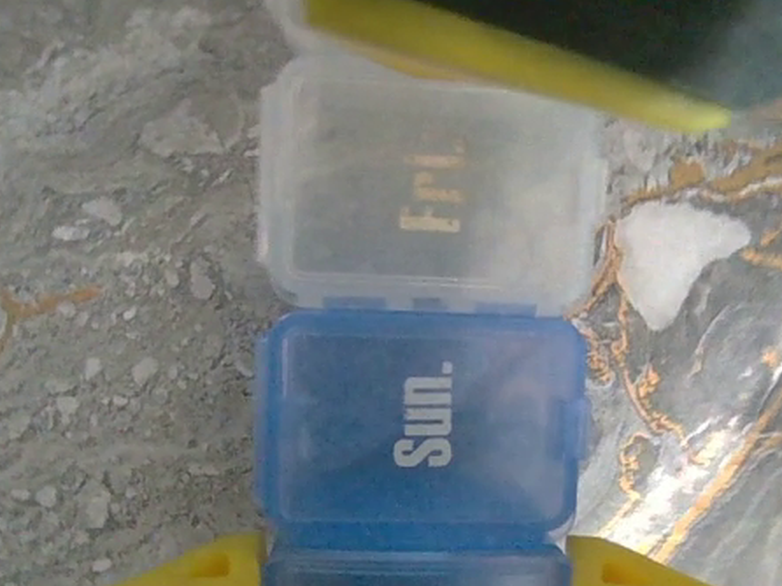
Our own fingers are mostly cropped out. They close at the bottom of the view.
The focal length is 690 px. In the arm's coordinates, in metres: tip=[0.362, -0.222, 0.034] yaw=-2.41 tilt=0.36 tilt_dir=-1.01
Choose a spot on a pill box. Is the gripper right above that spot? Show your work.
Pill box: at (421, 432)
Where the gripper would land: (412, 584)
Offset right in the picture ≈ 0.001 m
Offset up in the picture ≈ 0.023 m
Picture right, in the arm's axes = (cos(yaw), sin(yaw)) = (cos(-2.41), sin(-2.41)) = (-0.744, -0.668)
Picture up, in the arm's axes = (-sin(yaw), cos(yaw)) = (0.668, -0.744)
Move = offset right × picture right + offset up × picture up = 0.001 × (-0.744, -0.668) + 0.023 × (0.668, -0.744) = (0.015, -0.018) m
Target = tip + move = (0.362, -0.222) + (0.015, -0.018) = (0.377, -0.240) m
Distance to move = √(0.015² + (-0.018)²) = 0.023 m
Lined up (within 0.02 m)? 0.023 ≥ 0.02, so no
